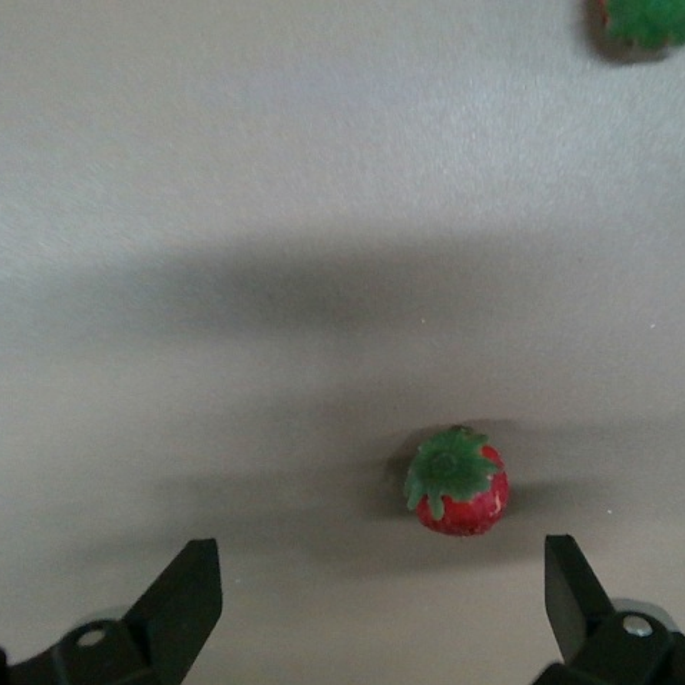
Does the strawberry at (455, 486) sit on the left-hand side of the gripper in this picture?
Nope
